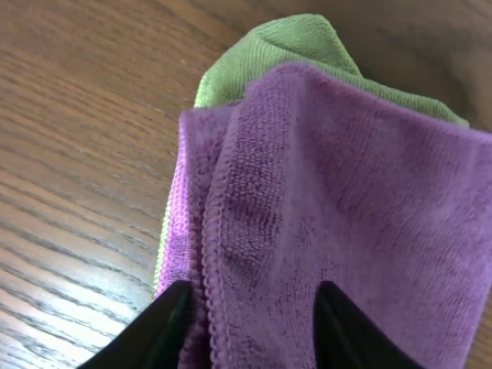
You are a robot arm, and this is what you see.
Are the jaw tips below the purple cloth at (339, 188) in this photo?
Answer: yes
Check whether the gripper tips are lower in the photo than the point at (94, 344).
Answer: no
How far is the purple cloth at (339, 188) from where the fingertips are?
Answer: 8.4cm
